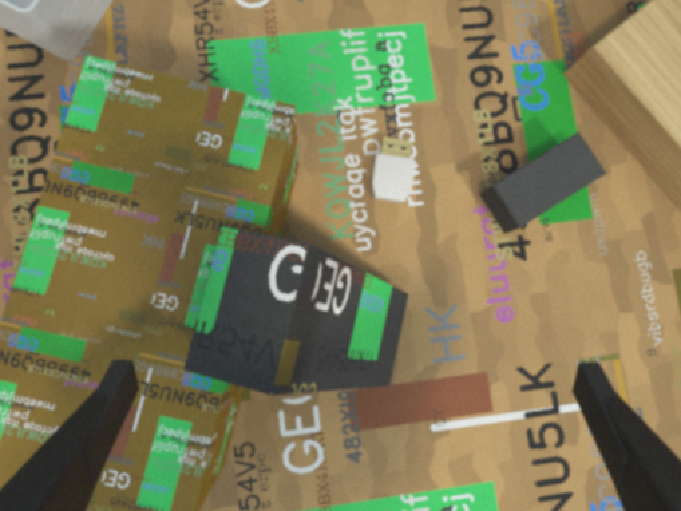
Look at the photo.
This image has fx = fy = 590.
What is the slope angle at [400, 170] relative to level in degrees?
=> 0°
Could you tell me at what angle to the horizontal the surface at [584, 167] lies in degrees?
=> 0°
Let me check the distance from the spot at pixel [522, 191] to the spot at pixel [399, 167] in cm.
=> 5.6 centimeters
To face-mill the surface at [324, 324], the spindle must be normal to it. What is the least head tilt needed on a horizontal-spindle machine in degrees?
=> 24°
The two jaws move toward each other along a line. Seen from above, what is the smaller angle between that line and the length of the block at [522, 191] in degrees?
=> 32°
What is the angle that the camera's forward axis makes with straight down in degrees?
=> 6°
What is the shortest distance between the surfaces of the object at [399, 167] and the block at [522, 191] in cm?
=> 3.3 centimeters
